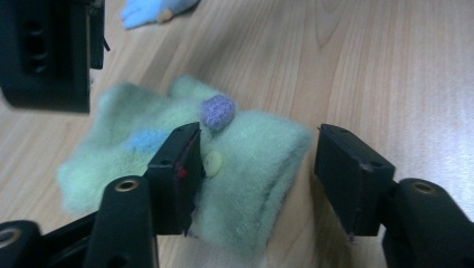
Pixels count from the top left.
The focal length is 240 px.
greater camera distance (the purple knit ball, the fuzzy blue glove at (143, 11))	The fuzzy blue glove.
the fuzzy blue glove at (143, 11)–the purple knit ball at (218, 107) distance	9 inches.
